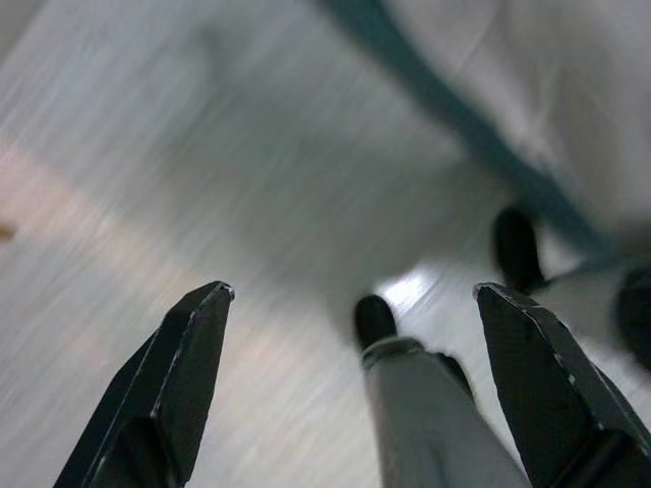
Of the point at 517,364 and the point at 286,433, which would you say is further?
the point at 286,433

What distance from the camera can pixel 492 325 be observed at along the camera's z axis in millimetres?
103

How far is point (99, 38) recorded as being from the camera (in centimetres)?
68.2

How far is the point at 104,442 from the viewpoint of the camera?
62 mm

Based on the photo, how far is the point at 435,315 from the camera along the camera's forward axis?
68.1 centimetres

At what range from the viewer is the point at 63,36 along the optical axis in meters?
0.685

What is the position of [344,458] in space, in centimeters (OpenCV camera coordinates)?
(3.1, 36.8, 70.3)

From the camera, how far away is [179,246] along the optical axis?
68.9cm

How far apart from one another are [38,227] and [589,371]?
83.3 cm

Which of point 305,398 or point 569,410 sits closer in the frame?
point 569,410

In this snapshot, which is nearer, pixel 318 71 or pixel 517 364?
pixel 517 364

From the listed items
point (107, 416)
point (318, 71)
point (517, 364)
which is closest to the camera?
point (107, 416)

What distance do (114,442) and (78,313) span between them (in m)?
0.765

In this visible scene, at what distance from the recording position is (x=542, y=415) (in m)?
0.078

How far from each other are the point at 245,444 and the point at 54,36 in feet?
2.477

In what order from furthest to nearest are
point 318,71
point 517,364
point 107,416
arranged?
1. point 318,71
2. point 517,364
3. point 107,416

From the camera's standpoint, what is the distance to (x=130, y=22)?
2.223 ft

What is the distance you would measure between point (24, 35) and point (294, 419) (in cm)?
78.3

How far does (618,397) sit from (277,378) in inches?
26.32

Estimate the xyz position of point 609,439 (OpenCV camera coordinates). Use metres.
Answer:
(0.044, 0.030, 0.063)

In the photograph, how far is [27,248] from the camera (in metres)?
0.711

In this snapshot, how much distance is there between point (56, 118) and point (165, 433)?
2.601 feet

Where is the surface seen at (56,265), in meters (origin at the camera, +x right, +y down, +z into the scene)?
(-0.460, 0.041, 0.708)
